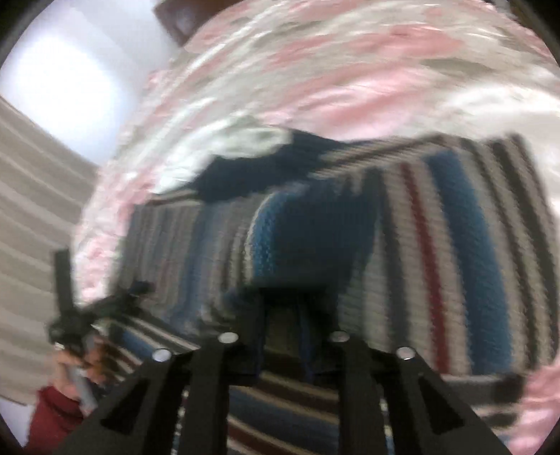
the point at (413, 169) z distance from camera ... 0.143 m
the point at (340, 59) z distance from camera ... 0.268 m
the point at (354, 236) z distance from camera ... 0.145 m
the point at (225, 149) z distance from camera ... 0.280 m
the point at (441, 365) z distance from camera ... 0.081 m
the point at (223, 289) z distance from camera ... 0.181 m
